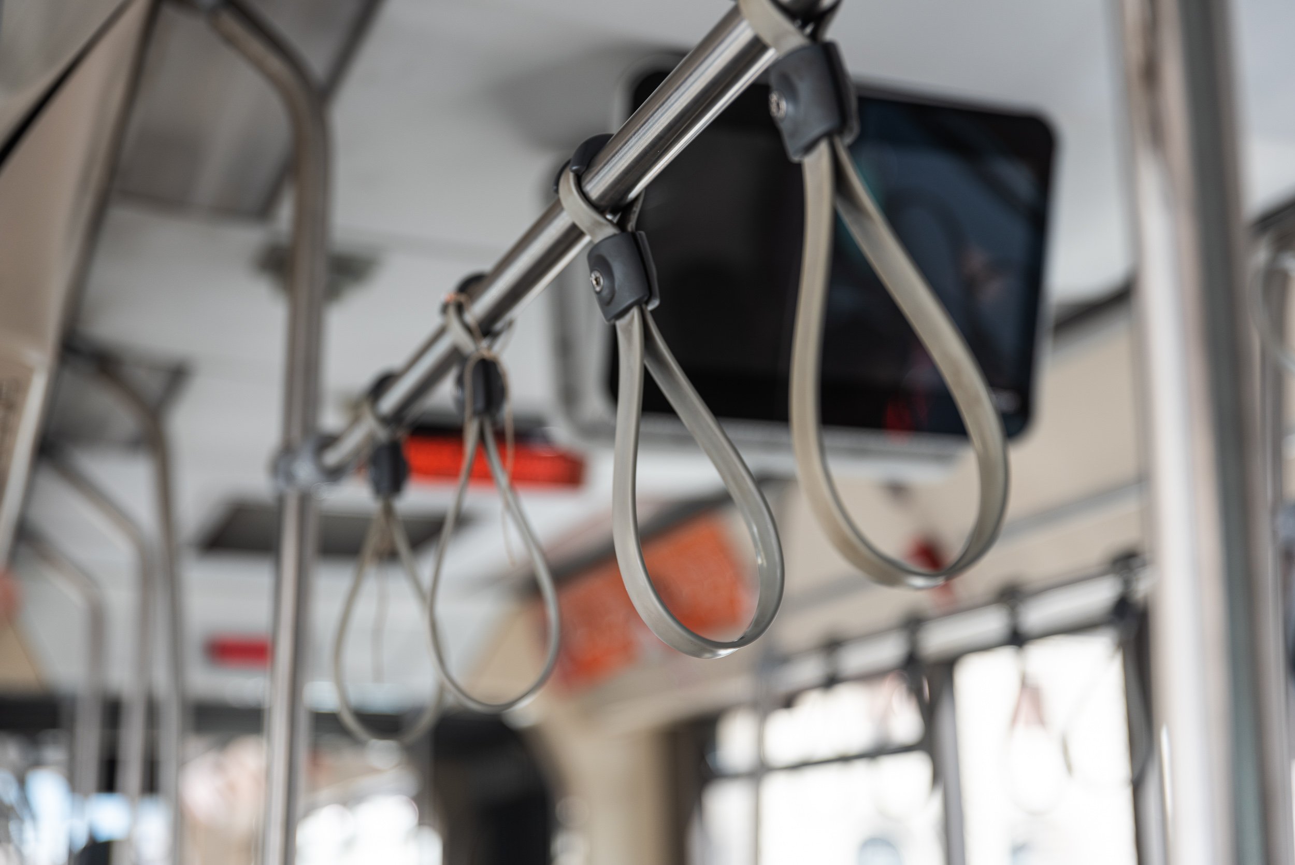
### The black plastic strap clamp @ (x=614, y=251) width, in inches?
1.3 inches

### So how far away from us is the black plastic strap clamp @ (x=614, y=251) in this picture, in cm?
113.2 centimetres

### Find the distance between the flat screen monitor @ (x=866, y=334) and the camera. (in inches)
75.8 inches

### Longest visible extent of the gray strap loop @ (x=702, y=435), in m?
0.265 metres

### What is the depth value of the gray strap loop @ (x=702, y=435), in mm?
1078 millimetres

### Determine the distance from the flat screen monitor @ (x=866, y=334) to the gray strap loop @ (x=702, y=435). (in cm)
87.0 centimetres

